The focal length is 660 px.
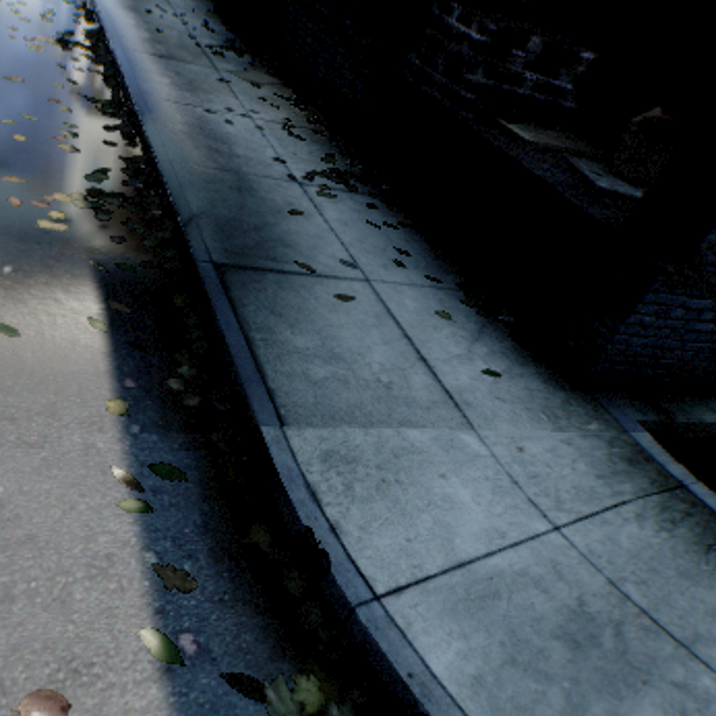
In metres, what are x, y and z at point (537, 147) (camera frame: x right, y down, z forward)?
(1.64, -2.00, 6.95)

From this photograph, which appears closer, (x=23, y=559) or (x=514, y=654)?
(x=23, y=559)

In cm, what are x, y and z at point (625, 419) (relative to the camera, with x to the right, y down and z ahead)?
(188, 47, 524)

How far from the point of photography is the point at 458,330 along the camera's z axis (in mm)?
5455

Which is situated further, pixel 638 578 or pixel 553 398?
pixel 553 398

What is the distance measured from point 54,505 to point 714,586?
141 inches

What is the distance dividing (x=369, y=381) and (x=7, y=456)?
7.47 feet

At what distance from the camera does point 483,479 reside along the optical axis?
4.00 metres

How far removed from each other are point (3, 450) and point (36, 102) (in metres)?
5.24

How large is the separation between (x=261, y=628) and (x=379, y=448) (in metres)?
1.34

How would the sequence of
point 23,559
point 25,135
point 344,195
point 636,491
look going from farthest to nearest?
point 344,195, point 25,135, point 636,491, point 23,559

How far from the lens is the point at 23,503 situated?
2.83 m

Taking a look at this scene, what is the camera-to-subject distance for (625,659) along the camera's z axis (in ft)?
10.8

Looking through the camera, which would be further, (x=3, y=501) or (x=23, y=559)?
(x=3, y=501)

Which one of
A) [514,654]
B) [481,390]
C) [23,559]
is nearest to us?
[23,559]

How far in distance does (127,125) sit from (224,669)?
6.20m

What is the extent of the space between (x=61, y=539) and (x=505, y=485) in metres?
2.51

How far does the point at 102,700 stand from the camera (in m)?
2.30

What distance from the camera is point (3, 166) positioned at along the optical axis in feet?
17.7

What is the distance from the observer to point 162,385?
3880 mm

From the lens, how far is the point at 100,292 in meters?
4.42

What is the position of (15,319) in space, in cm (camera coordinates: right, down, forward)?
(-214, -24, 385)

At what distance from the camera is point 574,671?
10.2 ft
